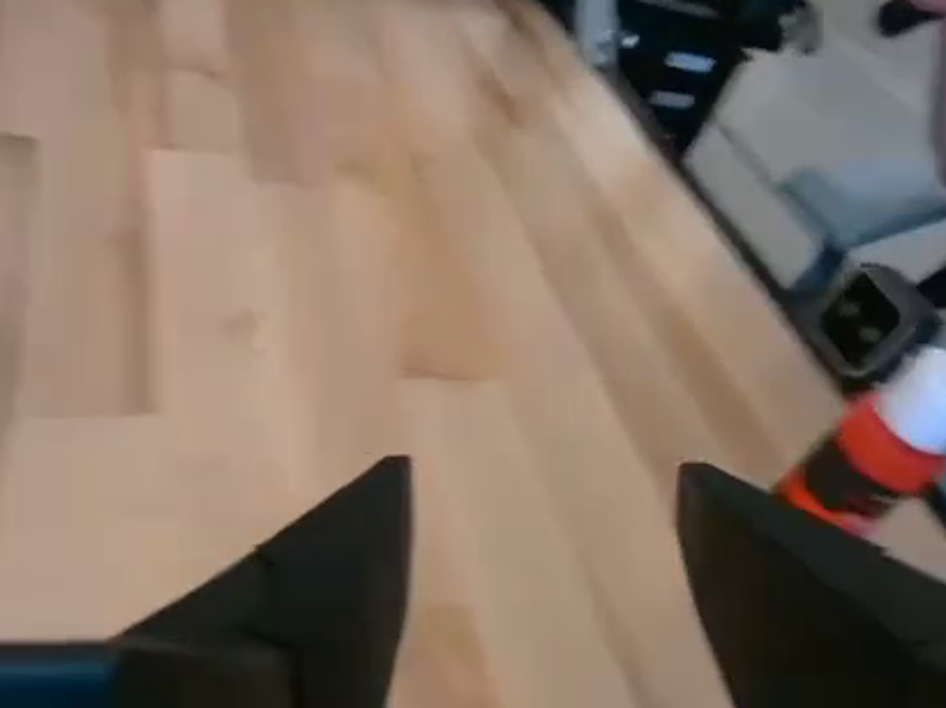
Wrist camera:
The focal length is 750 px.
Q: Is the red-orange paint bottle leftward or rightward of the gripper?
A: right
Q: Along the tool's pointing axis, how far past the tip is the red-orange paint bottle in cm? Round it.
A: 12
